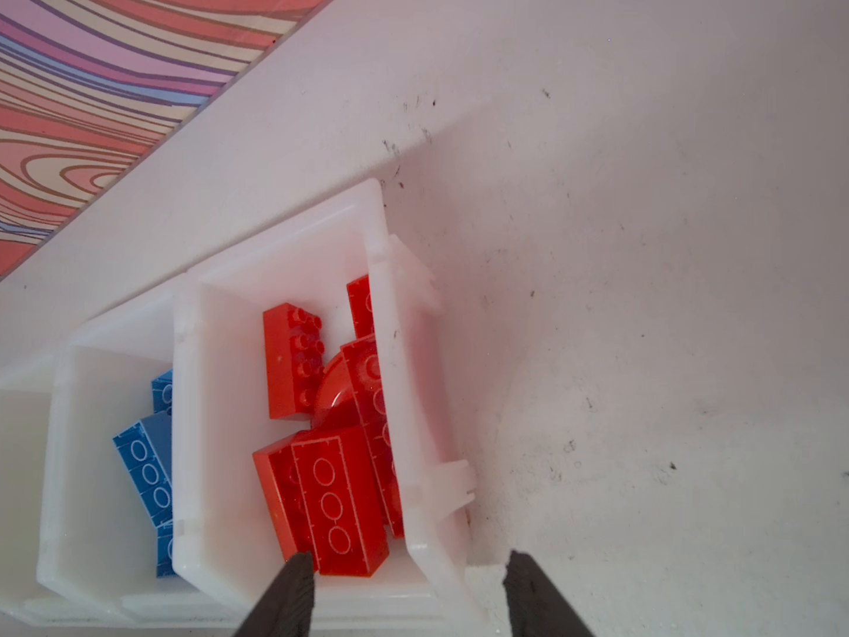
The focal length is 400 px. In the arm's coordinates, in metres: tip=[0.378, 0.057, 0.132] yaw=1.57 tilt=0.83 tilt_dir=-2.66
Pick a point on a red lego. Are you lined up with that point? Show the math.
Red lego: pixel (330, 453)
Where the gripper would land if it went straight down: (507, 511)
Error right in the image ≈ -0.072 m
Error up in the image ≈ 0.026 m
Image right, in the arm's axes = (cos(yaw), sin(yaw)) = (cos(1.57), sin(1.57)) = (0.001, 1.000)
Image up, in the arm's axes = (-sin(yaw), cos(yaw)) = (-1.000, 0.001)
Move = error right · image right + error up · image up = -0.072 · (0.001, 1.000) + 0.026 · (-1.000, 0.001) = (-0.026, -0.072) m
Goal = tip + move = (0.378, 0.057) + (-0.026, -0.072) = (0.352, -0.015) m
Length of the move = √((-0.026)² + (-0.072)²) = 0.077 m
Lined up (within 0.02 m)? 0.077 ≥ 0.02, so no
